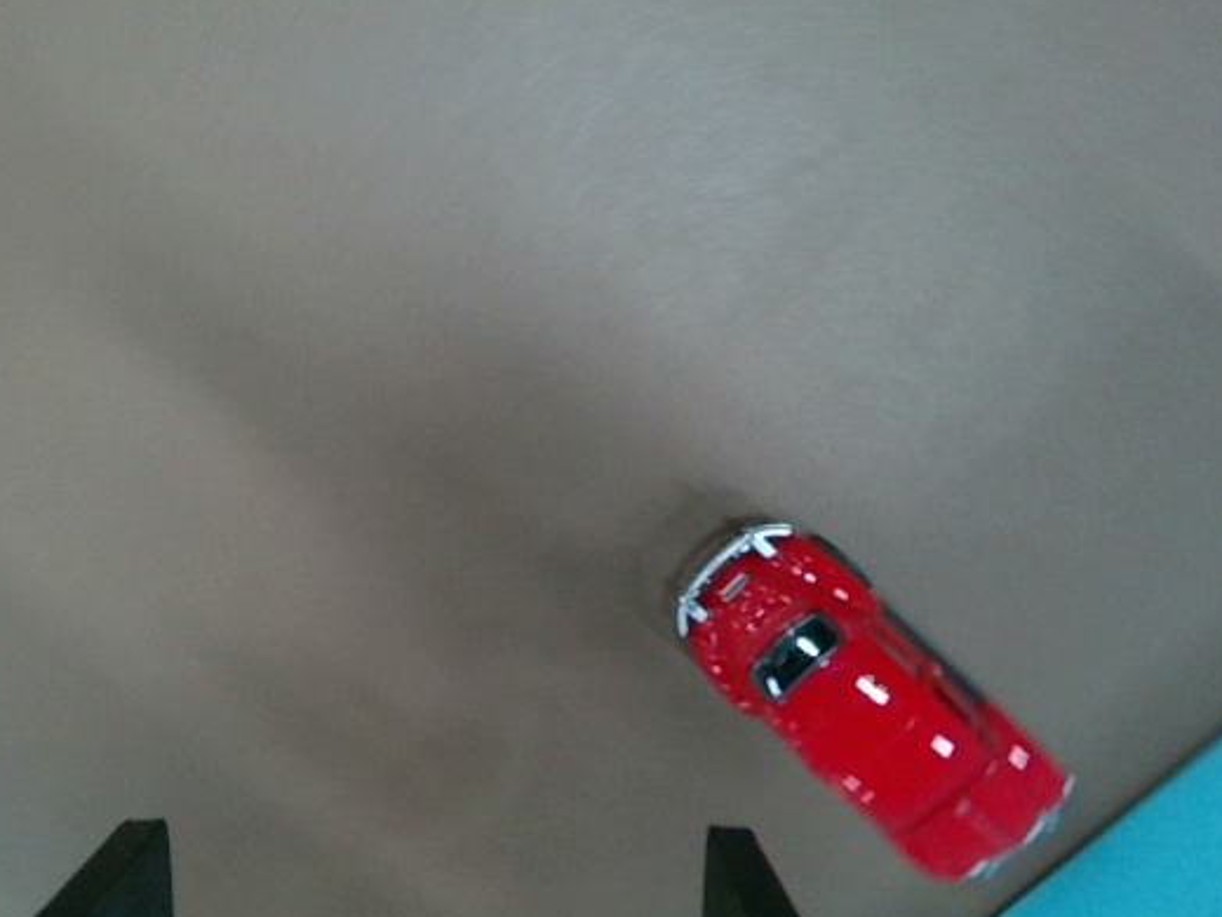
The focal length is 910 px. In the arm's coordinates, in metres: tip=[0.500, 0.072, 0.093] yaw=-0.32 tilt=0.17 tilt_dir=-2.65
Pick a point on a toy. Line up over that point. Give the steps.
Toy: at (786, 626)
Where the gripper would land: (504, 648)
Error right in the picture ≈ 0.072 m
Error up in the picture ≈ 0.019 m
Picture right, in the arm's axes = (cos(yaw), sin(yaw)) = (cos(-0.32), sin(-0.32)) = (0.949, -0.315)
Picture up, in the arm's axes = (-sin(yaw), cos(yaw)) = (0.315, 0.949)
Move = error right * picture right + error up * picture up = 0.072 * (0.949, -0.315) + 0.019 * (0.315, 0.949) = (0.074, -0.005) m
Goal = tip + move = (0.500, 0.072) + (0.074, -0.005) = (0.574, 0.067) m
Distance to move = sqrt(0.074^2 + (-0.005)^2) = 0.074 m
Lined up already (within 0.02 m)? 0.074 >= 0.02, so no
